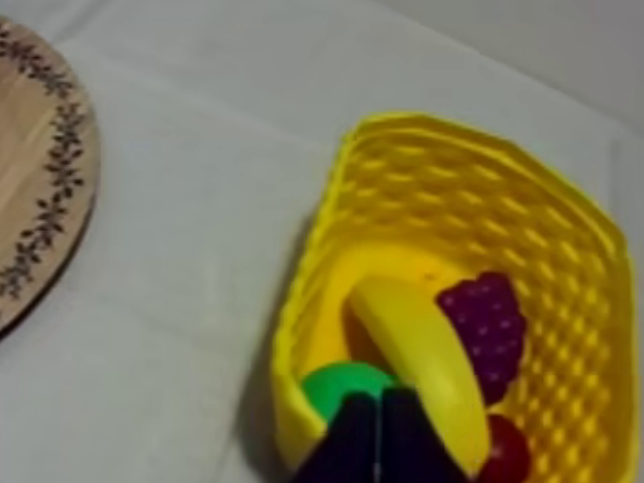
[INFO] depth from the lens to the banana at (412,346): 0.343 m
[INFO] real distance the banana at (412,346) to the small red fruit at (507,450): 0.076 m
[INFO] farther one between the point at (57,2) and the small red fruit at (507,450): the point at (57,2)
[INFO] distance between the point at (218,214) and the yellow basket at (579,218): 0.216 m
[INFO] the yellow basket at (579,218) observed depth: 0.398 m
